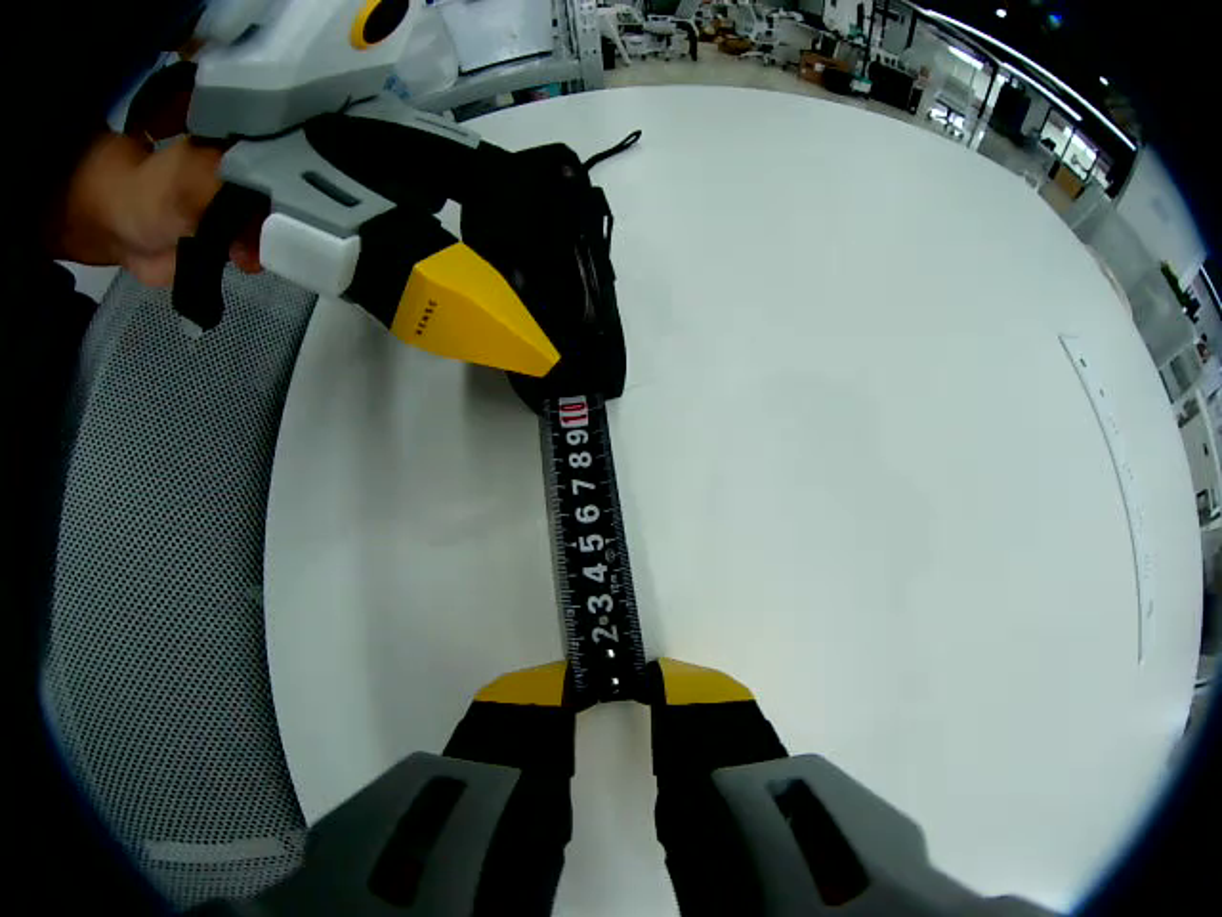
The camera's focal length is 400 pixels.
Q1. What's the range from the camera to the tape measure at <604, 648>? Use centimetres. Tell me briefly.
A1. From the viewpoint of this photo, the tape measure at <604, 648> is 11.3 centimetres away.

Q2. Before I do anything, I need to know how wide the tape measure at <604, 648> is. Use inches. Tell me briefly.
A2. Edge to edge, the tape measure at <604, 648> spans 0.9 inches.

